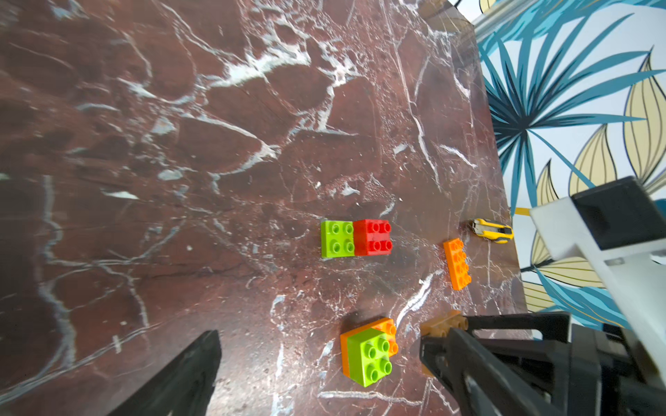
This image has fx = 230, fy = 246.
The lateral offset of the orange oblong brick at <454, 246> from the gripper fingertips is 0.175 m right.
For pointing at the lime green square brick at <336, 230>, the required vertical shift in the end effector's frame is down.
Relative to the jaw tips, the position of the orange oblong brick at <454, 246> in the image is higher.
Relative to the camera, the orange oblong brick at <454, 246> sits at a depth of 0.333 m.
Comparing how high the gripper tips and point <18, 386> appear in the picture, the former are higher.
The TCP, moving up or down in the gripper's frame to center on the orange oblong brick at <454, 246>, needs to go 0.108 m down.
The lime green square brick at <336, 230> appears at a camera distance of 0.218 m.
